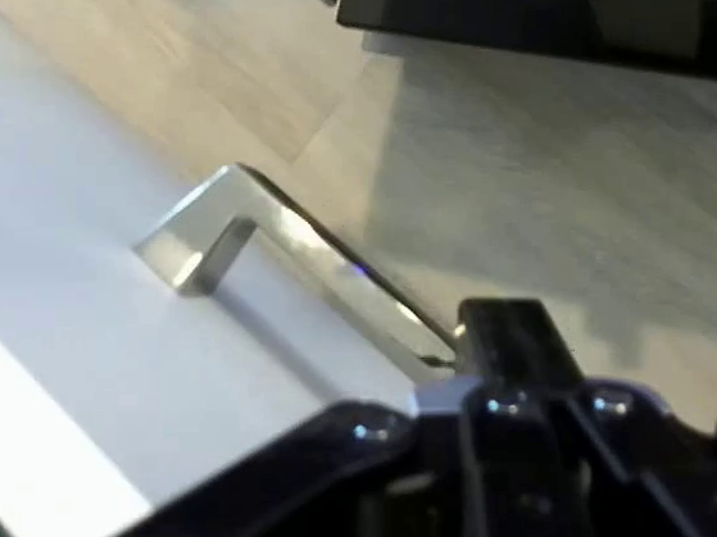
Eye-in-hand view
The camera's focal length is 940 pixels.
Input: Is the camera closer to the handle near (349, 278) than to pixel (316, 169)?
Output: Yes.
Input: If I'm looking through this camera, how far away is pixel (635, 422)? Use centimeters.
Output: Close to 12.5 centimeters.
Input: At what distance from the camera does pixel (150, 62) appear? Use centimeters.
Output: Roughly 109.3 centimeters from the viewpoint.
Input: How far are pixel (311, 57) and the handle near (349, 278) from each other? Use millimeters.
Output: They're about 865 millimeters apart.
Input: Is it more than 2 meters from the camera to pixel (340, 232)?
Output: No.
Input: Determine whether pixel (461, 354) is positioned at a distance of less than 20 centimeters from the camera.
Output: Yes.
